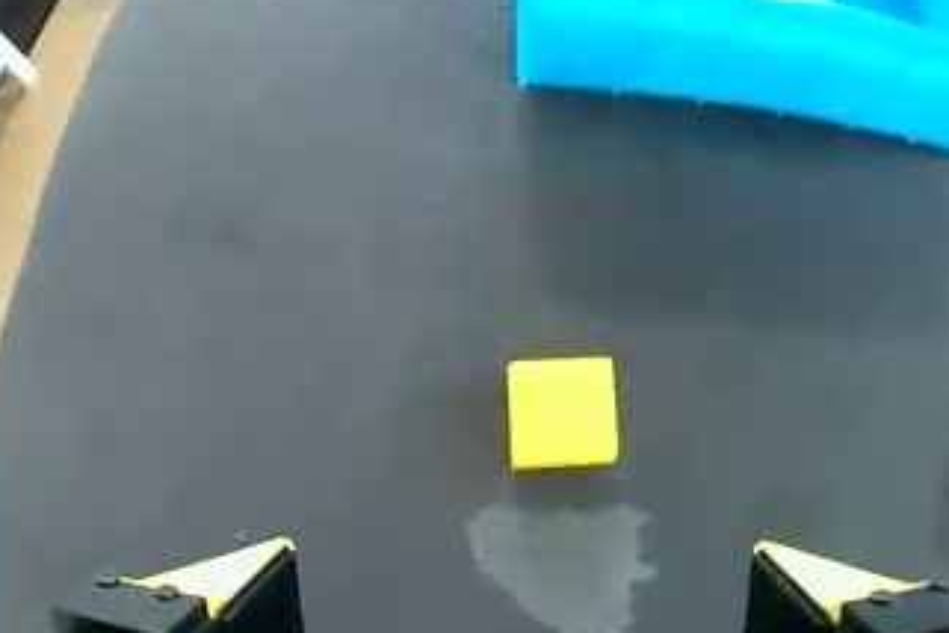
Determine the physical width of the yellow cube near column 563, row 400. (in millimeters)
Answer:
31 mm
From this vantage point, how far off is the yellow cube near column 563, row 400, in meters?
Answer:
0.18 m
